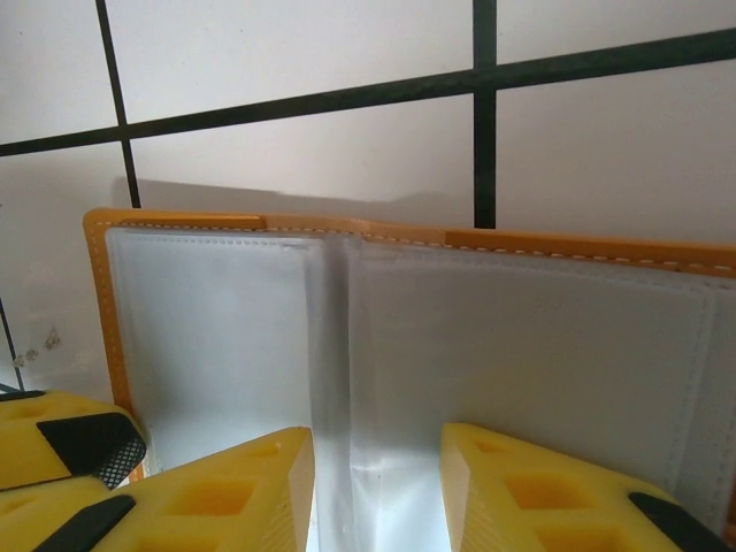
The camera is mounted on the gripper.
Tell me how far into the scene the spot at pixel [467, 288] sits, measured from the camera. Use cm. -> Somewhere near 8.3 cm.
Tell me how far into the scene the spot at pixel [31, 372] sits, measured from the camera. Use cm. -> 18.6 cm, roughly.
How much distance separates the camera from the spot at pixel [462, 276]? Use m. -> Depth: 0.083 m.
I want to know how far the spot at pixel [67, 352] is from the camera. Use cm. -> Its depth is about 16.8 cm.
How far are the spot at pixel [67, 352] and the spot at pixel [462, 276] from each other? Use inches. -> It comes to 6.2 in.
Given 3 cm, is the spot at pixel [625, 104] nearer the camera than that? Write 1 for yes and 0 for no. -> 0
